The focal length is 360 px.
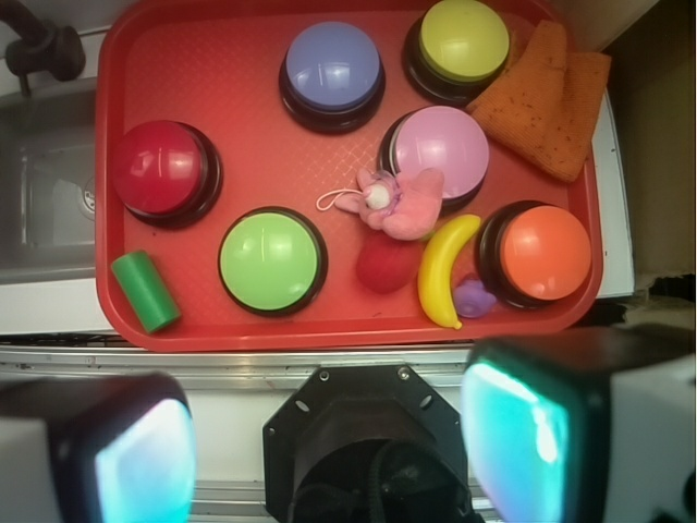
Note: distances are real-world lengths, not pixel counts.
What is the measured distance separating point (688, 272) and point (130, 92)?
48.6 cm

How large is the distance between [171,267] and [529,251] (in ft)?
0.906

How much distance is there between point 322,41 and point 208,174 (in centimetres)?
13.2

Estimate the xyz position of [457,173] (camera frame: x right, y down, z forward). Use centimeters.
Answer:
(9.2, -6.8, 25.9)

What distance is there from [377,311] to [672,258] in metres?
0.253

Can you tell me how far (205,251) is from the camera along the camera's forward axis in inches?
11.35

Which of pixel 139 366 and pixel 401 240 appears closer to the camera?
pixel 401 240

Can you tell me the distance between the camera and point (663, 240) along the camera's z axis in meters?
0.283

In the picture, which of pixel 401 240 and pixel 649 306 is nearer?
pixel 401 240

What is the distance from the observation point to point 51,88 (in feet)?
0.960

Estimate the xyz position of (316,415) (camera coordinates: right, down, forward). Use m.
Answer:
(-0.011, 0.108, 0.260)

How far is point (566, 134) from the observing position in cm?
28.2

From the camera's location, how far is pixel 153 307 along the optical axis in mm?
264

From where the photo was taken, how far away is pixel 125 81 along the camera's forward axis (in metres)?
0.293

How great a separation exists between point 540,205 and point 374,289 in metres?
0.144

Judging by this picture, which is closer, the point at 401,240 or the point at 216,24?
the point at 401,240

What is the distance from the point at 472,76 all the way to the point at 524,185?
3.89 inches

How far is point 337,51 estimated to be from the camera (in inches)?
10.35

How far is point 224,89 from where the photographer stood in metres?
0.295

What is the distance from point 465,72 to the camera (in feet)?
0.878

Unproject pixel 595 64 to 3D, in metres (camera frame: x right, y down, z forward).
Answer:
(0.223, -0.171, 0.279)
